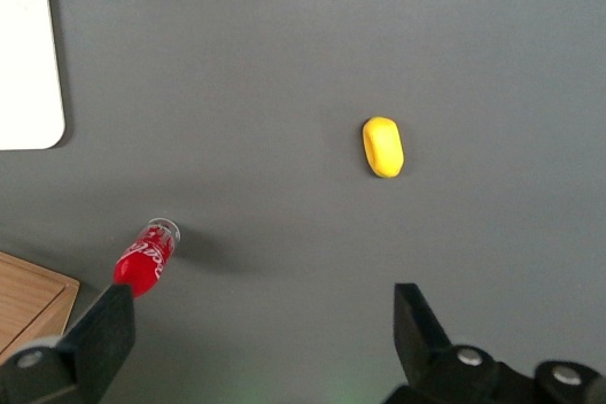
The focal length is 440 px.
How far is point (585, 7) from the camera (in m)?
0.576
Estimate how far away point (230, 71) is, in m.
0.585
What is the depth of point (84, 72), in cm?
58.3
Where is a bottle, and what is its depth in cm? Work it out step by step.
Location: (139, 266)
Edges: (133, 244), (163, 267)
Span in the image = sqrt((163 - 133)**2 + (267 - 244)**2) = 38 px
True span ~ 4.6 cm
Depth = focal length * true span / span in the image = 440 * 4.6 / 38 = 53.3 cm
